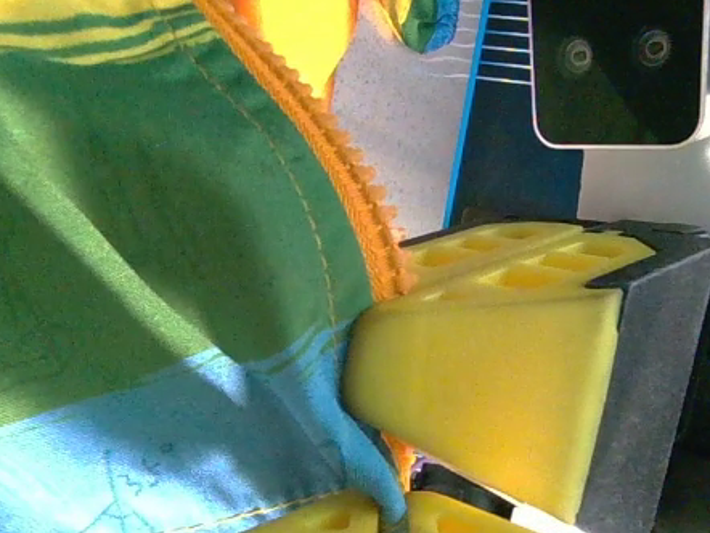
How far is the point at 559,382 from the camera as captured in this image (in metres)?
0.086

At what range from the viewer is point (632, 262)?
10.3cm

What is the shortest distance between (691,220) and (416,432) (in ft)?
0.312

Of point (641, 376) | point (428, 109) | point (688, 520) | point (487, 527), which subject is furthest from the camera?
point (428, 109)

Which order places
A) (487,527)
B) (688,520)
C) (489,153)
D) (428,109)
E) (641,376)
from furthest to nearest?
(489,153) > (428,109) > (688,520) > (641,376) > (487,527)

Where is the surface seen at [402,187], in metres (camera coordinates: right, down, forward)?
(0.042, -0.069, 0.547)

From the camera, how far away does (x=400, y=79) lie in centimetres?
49.1

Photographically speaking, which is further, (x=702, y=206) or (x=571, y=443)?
(x=702, y=206)

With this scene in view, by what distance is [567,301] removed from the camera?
86 mm

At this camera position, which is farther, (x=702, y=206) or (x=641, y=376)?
(x=702, y=206)

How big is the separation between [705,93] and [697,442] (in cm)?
7.2

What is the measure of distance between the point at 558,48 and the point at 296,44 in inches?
6.80

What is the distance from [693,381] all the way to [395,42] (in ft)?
1.292

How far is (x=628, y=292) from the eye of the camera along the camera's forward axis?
8.8 centimetres

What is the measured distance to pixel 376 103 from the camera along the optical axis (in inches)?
17.84

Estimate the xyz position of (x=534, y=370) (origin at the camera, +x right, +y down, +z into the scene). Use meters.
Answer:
(0.025, 0.015, 0.086)

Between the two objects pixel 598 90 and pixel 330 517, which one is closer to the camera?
pixel 330 517

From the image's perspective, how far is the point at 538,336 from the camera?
8.6cm

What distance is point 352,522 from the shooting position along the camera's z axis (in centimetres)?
7.7

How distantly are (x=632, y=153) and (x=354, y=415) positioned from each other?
102 millimetres

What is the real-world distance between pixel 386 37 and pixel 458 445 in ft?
1.333

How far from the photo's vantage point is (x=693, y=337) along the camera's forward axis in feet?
0.348

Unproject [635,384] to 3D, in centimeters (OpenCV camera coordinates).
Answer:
(4.4, 1.8, 9.4)
